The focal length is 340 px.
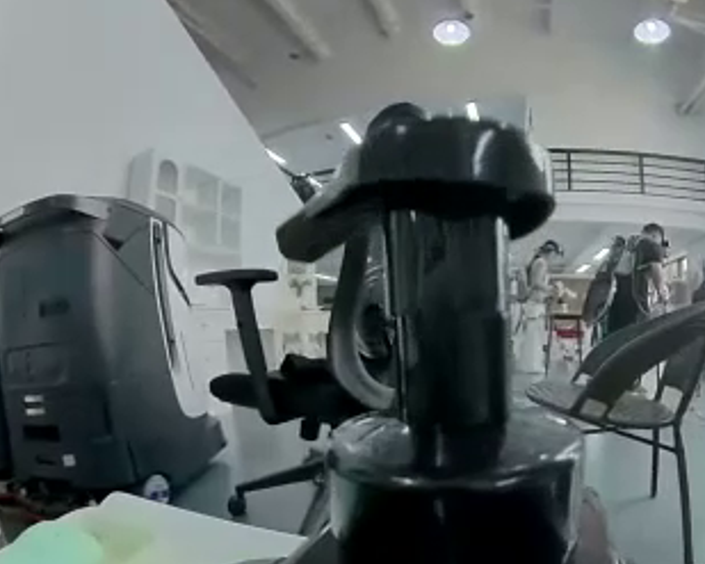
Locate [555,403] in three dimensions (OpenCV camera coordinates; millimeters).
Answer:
(453, 256, 648)

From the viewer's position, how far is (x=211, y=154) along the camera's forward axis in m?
3.070

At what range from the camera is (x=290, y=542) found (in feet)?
0.459

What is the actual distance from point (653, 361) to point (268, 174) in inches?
154.75

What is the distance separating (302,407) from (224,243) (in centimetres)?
255.3

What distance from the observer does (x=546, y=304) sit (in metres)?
3.549

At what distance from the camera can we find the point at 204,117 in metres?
3.075

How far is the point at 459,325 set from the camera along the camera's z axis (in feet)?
0.216

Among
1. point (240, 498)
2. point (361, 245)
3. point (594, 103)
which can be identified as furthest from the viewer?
point (594, 103)

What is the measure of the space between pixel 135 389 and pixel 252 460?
642 millimetres

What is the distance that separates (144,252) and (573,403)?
4.551 ft

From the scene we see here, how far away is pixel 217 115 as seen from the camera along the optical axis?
3.257 meters

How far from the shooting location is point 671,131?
4217 millimetres

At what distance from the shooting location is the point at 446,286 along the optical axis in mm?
68

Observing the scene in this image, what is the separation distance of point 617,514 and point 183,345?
164.2 cm

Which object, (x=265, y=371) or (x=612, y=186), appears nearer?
(x=265, y=371)

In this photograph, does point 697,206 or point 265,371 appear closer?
point 265,371

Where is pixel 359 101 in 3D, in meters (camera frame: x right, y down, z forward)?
(0.011, -3.219, 6.308)

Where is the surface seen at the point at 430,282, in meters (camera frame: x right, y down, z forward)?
(0.015, 0.000, 0.069)

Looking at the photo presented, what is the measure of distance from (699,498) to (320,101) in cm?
736.0

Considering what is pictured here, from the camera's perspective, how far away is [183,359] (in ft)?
4.332

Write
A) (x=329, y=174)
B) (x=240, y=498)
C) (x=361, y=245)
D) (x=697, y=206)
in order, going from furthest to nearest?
1. (x=329, y=174)
2. (x=697, y=206)
3. (x=240, y=498)
4. (x=361, y=245)

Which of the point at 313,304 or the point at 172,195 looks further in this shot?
the point at 313,304
